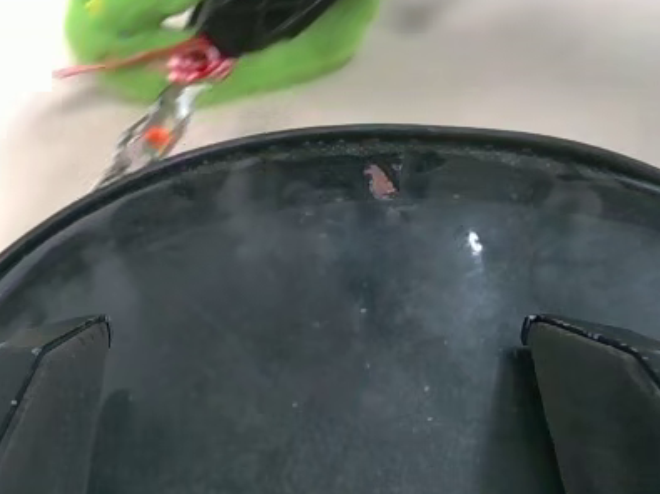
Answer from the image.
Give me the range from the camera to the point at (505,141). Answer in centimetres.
13.6 cm, roughly.
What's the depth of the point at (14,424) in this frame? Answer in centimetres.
The depth is 6.3 cm.
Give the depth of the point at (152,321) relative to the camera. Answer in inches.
4.5 in or so.
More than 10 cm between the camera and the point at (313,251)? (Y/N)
Y
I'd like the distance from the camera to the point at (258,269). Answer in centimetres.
It's 12.1 cm away.
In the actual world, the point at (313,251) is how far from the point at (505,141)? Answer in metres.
About 0.045 m.
